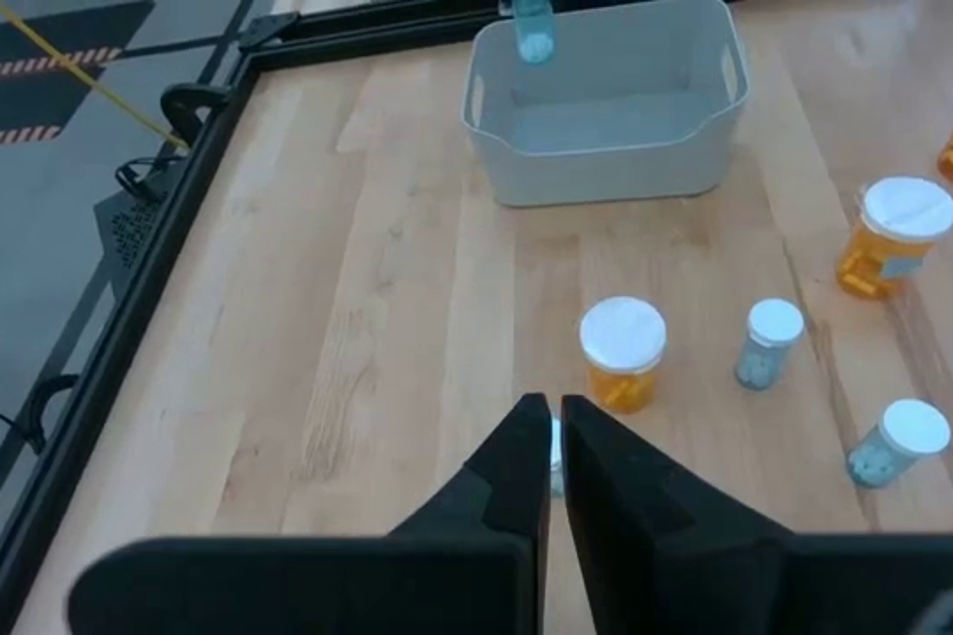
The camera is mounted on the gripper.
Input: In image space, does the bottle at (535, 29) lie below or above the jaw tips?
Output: Above
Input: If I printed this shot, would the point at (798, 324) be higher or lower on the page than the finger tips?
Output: Higher
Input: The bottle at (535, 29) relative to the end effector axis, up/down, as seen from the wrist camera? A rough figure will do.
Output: Up: 10 centimeters
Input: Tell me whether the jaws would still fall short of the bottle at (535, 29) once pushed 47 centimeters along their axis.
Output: No
